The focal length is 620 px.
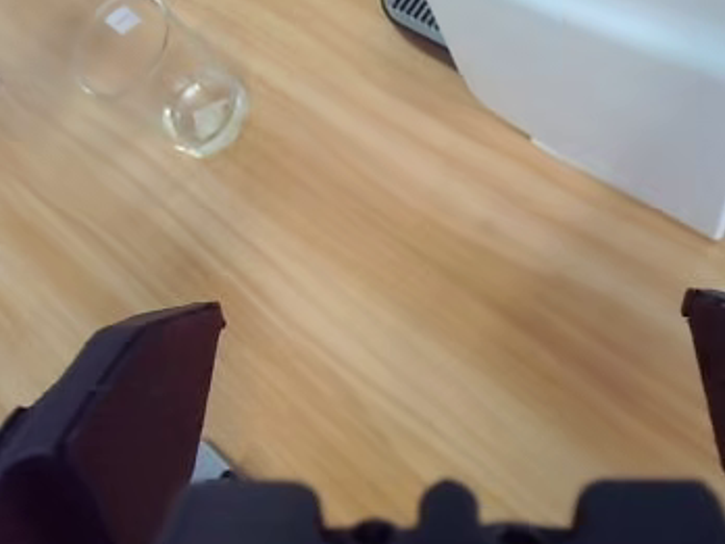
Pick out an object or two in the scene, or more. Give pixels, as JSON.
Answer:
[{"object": "glass", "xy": [169, 73]}]

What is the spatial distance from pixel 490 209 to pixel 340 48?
0.168 meters

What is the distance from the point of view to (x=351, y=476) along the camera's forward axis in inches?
14.04

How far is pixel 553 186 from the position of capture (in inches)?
14.06

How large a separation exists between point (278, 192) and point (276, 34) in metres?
0.125

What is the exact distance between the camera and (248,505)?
0.058 m

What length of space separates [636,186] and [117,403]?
299 mm

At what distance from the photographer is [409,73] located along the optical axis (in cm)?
42.2

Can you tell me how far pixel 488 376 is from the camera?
0.340m

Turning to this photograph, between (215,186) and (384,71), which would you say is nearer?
(384,71)

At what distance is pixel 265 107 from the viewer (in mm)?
465

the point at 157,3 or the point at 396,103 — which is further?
the point at 157,3

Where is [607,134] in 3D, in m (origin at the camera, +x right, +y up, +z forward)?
(0.117, 0.066, 0.292)

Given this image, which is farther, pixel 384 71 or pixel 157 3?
pixel 157 3

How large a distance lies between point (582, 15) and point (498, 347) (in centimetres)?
17.8

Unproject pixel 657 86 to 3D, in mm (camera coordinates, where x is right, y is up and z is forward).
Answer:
(111, 70, 229)

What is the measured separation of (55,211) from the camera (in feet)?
1.716

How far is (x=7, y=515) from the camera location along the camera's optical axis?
71mm
